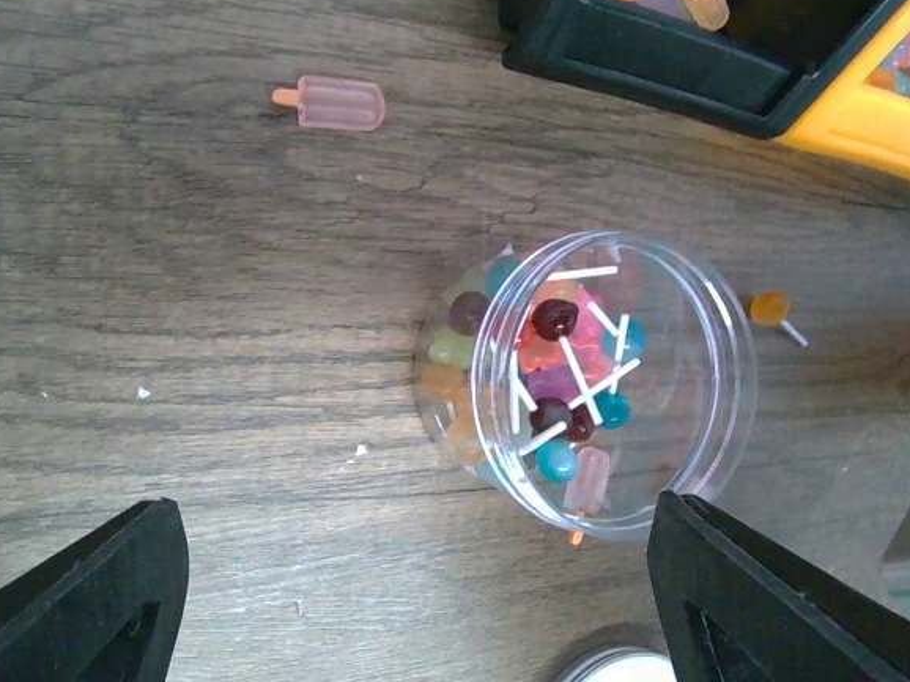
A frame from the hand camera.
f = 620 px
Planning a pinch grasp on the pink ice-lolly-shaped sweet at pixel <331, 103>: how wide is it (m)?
roughly 0.015 metres
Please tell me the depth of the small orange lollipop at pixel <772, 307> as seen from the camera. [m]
That's 0.263 metres.
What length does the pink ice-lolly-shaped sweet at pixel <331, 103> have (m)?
I make the pink ice-lolly-shaped sweet at pixel <331, 103> about 0.036 metres.
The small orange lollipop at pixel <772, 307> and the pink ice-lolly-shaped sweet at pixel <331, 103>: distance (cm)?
Looks like 20.3 centimetres.
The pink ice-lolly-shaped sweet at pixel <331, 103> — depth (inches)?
That's 7.6 inches.
